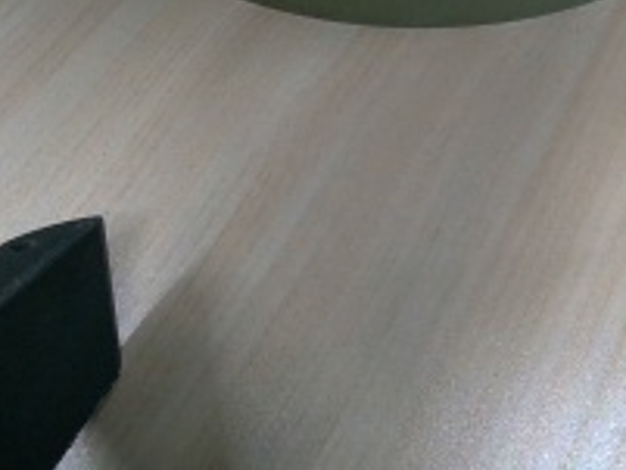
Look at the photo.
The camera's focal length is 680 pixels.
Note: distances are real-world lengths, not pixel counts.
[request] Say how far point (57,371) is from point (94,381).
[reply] 0.3in
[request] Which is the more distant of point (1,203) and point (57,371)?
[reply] point (1,203)
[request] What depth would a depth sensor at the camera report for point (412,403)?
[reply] 3.7in
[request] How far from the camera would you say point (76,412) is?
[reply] 3.1in
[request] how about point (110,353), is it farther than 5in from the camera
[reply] nope
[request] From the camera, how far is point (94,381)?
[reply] 3.3in
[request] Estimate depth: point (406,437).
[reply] 3.7in
